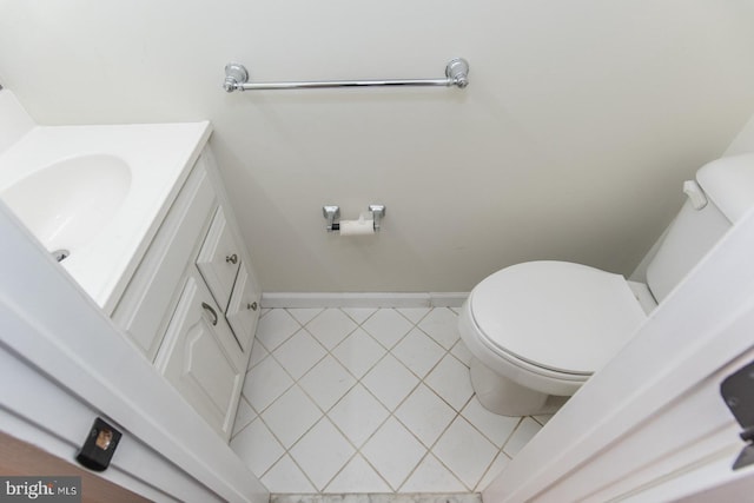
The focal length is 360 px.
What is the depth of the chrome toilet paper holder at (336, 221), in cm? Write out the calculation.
Edge pixels: (322, 215), (385, 215)
True size ≈ 21.1 cm
Apparent size = 385 - 322 = 63 px
Depth = focal length · true size / apparent size = 360 · 21.1 / 63 = 120.6 cm
